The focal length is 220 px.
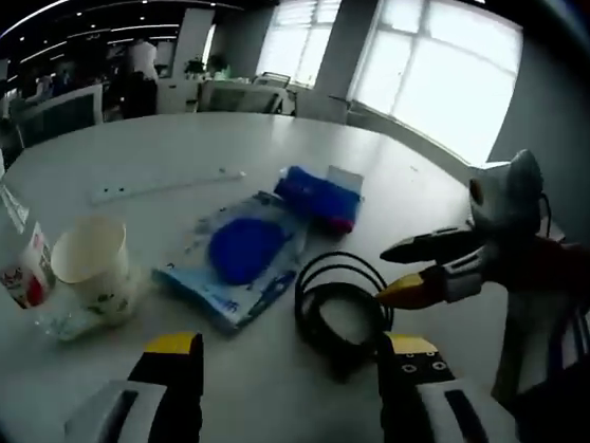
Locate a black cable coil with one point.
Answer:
(338, 306)

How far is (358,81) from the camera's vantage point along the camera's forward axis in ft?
7.81

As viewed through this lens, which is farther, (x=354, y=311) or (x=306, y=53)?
(x=306, y=53)

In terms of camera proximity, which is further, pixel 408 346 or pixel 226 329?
pixel 226 329

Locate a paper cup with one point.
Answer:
[90, 263]

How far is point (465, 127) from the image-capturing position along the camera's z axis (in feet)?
4.99

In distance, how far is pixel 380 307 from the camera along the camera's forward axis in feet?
0.79

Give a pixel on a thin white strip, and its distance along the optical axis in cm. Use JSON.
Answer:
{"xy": [169, 184], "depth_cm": 35.1}

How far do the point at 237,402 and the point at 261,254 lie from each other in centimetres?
16.9

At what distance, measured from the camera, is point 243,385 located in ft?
0.50

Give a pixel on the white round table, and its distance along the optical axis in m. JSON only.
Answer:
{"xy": [132, 152], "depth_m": 0.424}

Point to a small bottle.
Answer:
(16,247)

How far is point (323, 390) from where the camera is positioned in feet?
0.53

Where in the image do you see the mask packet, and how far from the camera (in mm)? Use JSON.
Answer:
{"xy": [243, 253], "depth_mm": 258}

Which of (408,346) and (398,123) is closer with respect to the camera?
(408,346)

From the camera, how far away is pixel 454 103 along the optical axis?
153.3cm

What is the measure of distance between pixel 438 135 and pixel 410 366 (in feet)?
7.87

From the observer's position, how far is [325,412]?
0.14 m

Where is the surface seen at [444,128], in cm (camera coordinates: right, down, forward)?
(146.1, -93.9, 171.3)

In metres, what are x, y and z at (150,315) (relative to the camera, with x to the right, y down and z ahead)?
(-0.146, 0.092, 0.177)

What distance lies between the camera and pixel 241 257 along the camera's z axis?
0.830 ft

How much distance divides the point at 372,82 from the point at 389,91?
0.909 feet

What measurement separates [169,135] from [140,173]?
0.779 ft
